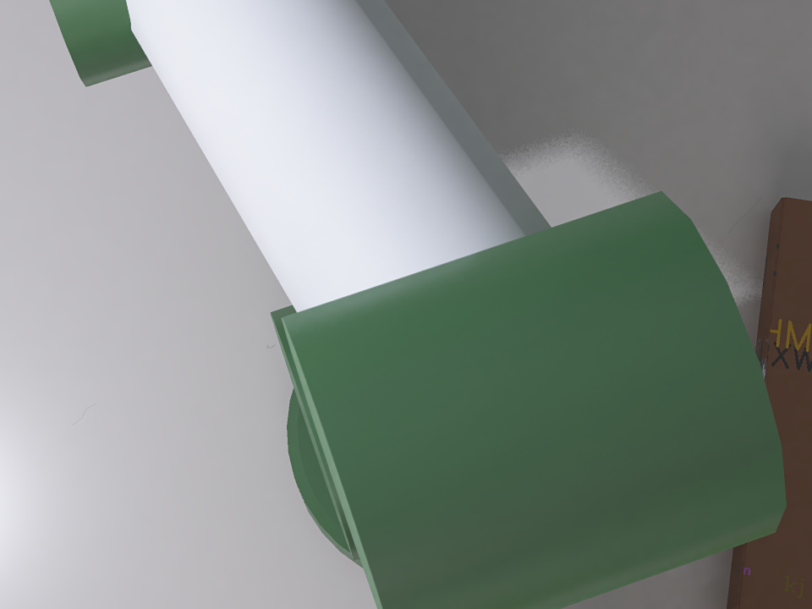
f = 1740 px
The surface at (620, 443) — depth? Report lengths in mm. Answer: ~357 mm
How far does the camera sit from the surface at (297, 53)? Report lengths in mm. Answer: ~431 mm
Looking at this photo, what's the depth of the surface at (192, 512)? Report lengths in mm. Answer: ~644 mm
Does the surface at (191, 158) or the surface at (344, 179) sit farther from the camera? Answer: the surface at (191, 158)
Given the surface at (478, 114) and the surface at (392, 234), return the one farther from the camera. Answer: the surface at (478, 114)
